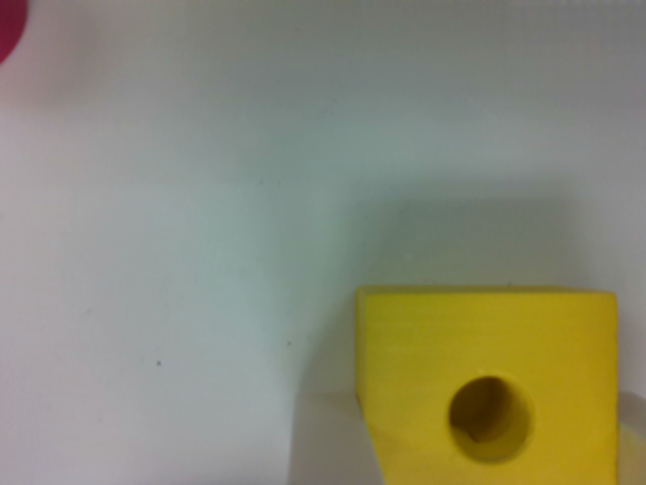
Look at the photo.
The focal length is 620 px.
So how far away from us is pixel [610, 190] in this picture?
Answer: 0.149 m.
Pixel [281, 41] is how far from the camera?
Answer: 0.151 m.
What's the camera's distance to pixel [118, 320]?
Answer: 0.148 m.
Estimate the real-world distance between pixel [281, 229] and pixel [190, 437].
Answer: 0.054 m.
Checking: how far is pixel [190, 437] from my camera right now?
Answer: 0.147 m.
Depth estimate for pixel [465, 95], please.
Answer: 0.150 m.
